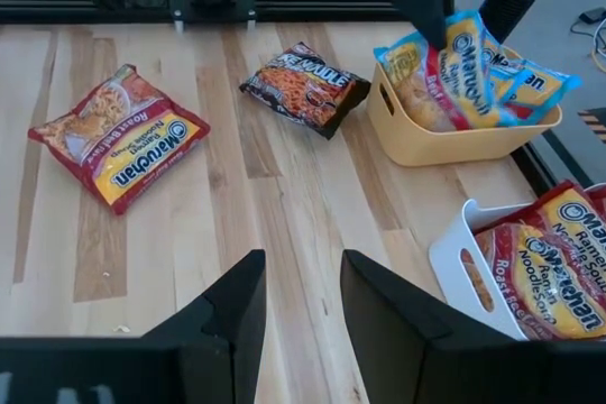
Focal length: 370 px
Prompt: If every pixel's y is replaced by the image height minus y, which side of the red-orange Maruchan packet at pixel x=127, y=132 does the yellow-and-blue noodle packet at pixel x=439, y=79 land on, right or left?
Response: right

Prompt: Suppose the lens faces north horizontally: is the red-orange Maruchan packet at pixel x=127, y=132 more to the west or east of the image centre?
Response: west

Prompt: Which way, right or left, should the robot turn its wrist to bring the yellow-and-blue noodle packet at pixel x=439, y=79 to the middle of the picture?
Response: right

